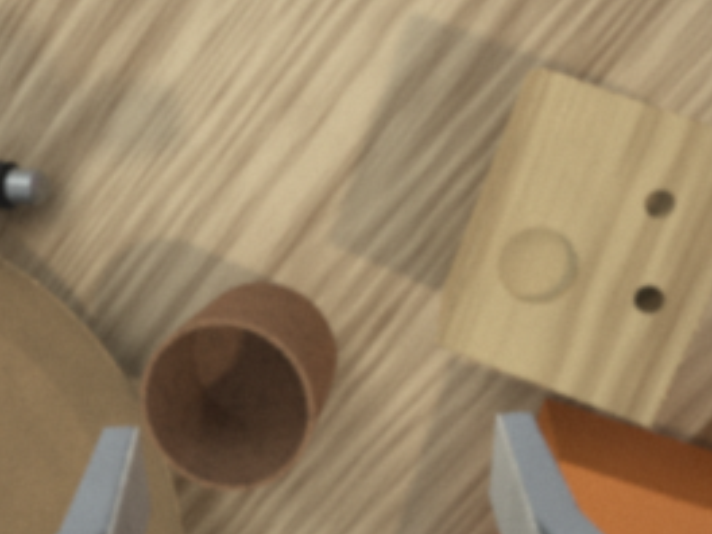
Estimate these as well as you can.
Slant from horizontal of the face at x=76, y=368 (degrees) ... 27
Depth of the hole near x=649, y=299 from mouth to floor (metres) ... 0.013
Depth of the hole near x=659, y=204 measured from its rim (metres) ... 0.006
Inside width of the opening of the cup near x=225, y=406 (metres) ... 0.057
